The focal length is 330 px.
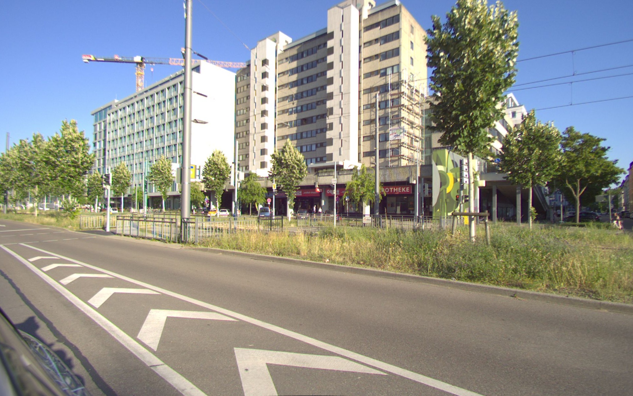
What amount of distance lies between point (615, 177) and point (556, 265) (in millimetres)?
35985

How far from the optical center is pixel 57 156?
2308cm

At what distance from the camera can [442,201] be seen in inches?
1467

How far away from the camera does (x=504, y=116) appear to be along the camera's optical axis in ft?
24.1

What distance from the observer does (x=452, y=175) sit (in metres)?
36.8

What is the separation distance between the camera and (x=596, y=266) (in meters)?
5.52

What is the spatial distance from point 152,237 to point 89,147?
14.6 m

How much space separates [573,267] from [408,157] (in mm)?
50451

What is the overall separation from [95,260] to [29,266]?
1.36m

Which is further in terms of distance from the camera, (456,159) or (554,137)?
(456,159)

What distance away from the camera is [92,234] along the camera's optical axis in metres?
17.3

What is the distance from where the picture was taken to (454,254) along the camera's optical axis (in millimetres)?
6837

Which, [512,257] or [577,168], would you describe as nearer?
[512,257]

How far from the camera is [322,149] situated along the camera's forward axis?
64433 mm

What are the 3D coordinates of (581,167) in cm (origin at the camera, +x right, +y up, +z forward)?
(2463, 262, 3003)

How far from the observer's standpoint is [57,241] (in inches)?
575

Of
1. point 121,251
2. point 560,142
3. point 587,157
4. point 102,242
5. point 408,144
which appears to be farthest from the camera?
point 408,144

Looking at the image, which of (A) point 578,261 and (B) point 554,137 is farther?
(B) point 554,137

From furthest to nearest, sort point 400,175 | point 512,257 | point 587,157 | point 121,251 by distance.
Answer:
point 400,175
point 587,157
point 121,251
point 512,257

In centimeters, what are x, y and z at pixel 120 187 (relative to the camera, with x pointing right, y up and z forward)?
(-2631, 125, 4538)

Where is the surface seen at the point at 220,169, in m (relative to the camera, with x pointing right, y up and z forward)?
(-9.33, 2.77, 33.63)

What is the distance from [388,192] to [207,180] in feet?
74.5

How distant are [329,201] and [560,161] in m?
40.7
